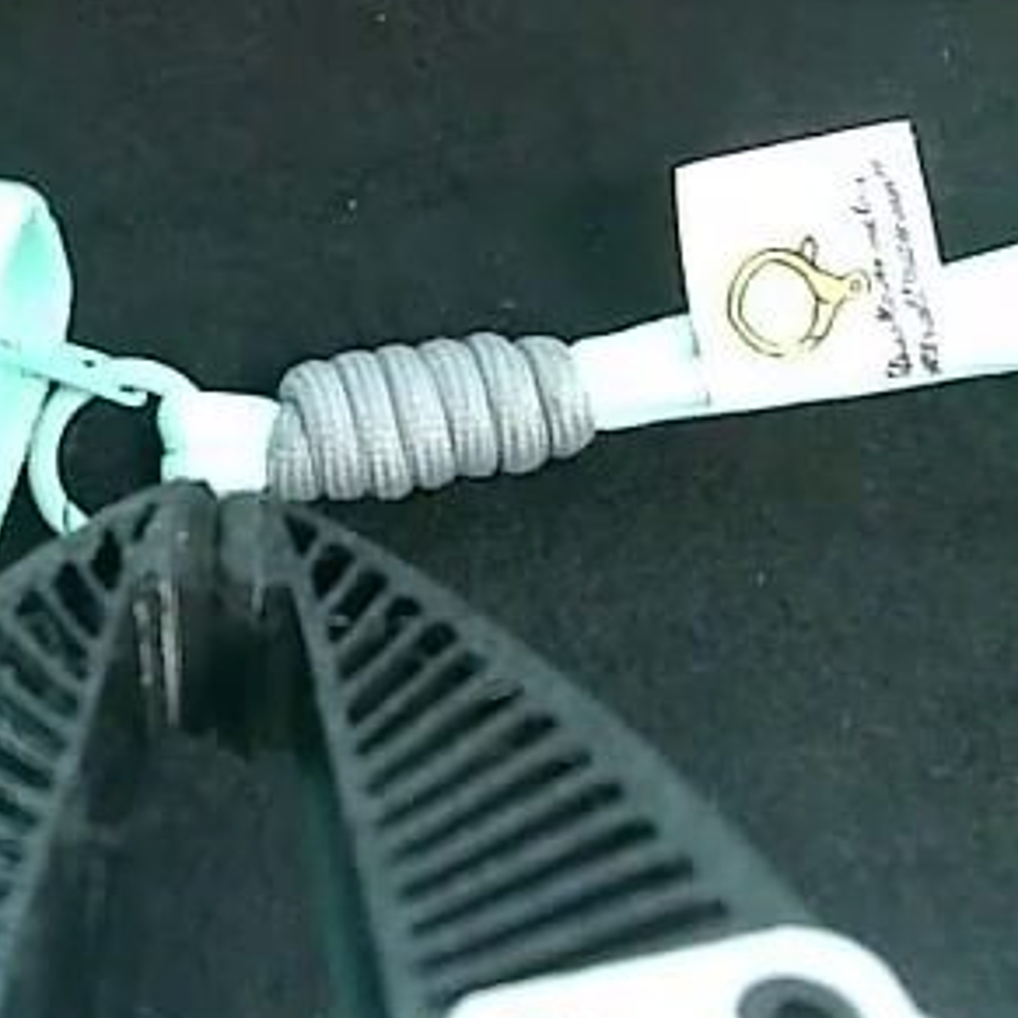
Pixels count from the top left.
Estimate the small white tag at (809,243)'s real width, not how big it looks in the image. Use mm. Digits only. 26
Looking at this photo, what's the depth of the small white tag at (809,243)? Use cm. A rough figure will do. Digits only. 17
